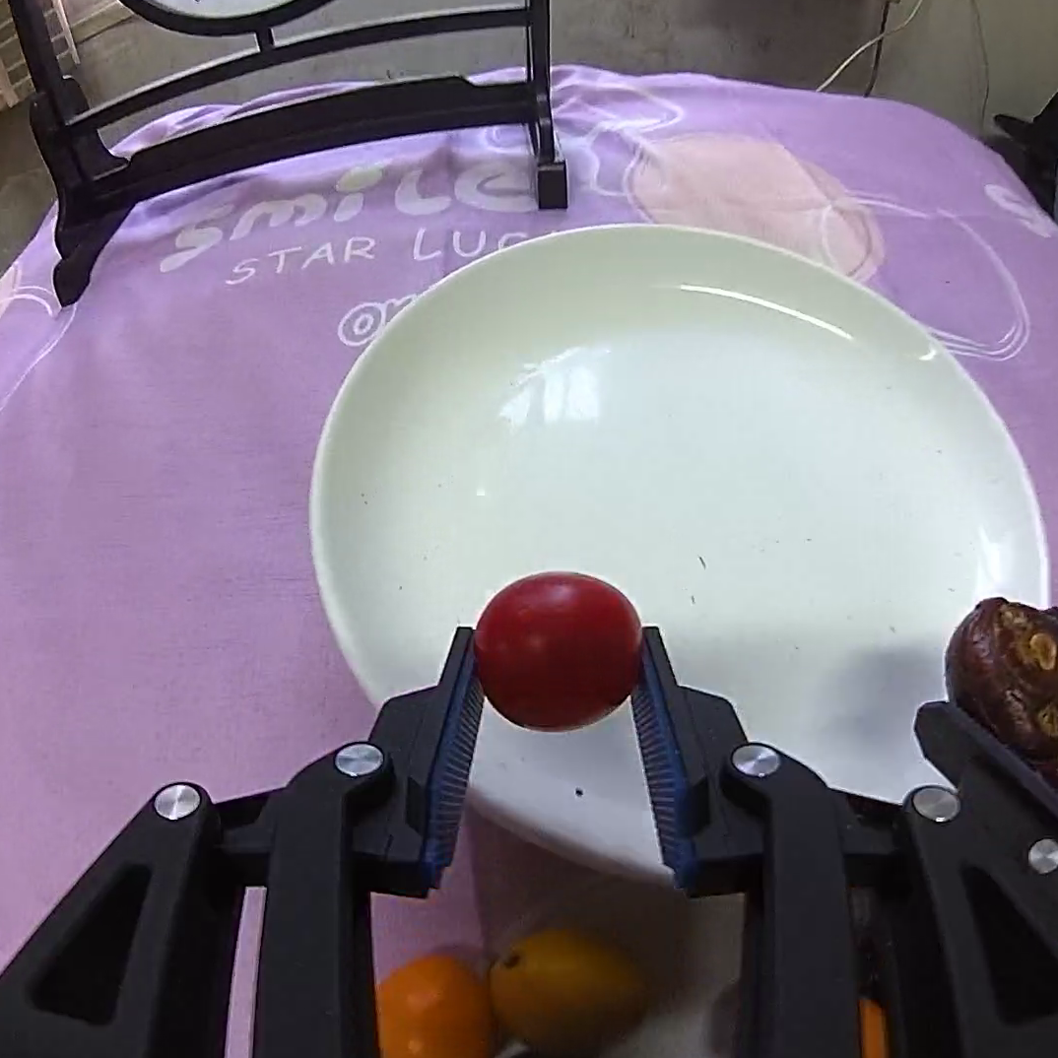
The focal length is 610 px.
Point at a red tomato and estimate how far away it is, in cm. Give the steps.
Position in the image: (555, 638)
Edge pixels: (475, 651), (639, 651)
Size in the image = 639 - 475 = 164 px
Real size ≈ 3.0 cm
Depth = focal length × real size / size in the image = 610 × 3.0 / 164 = 11.2 cm
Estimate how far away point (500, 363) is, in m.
0.234
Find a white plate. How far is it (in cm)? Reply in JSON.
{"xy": [697, 421], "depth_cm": 22.7}
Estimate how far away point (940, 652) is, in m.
0.171
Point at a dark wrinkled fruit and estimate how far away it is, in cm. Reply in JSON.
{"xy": [1015, 674], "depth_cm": 9.8}
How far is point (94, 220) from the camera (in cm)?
31.7
